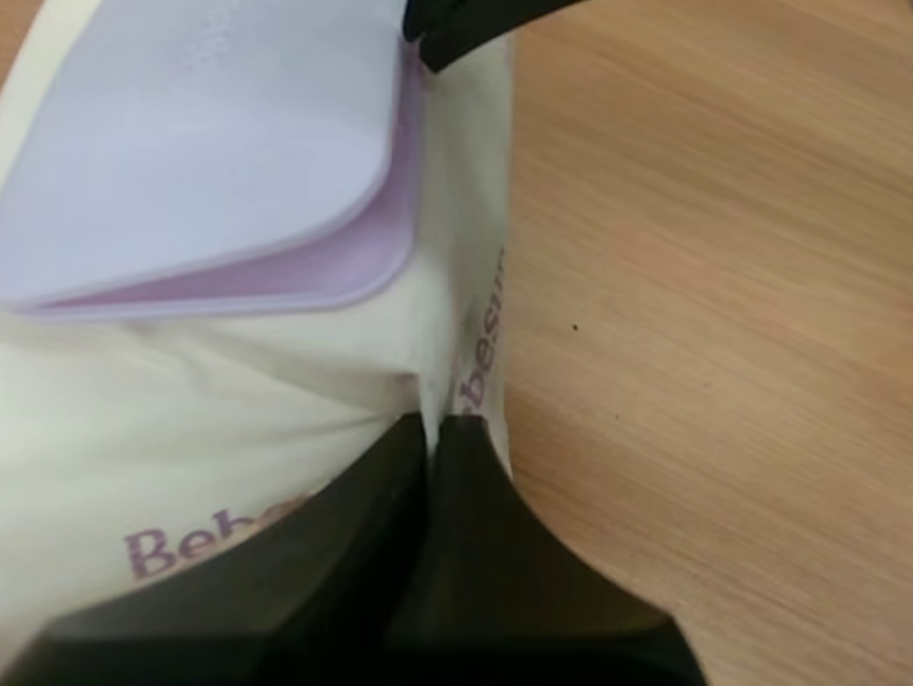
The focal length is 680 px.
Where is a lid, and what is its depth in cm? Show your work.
Pixel: (207, 111)
Opposite edges: (41, 103), (419, 92)
Apparent size = √((419 - 41)² + (103 - 92)²) = 378 px
Actual size ≈ 6.6 cm
Depth = focal length · actual size / apparent size = 680 · 6.6 / 378 = 11.9 cm
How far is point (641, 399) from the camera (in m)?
0.205
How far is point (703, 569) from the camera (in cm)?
18.2
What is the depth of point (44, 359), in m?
0.107
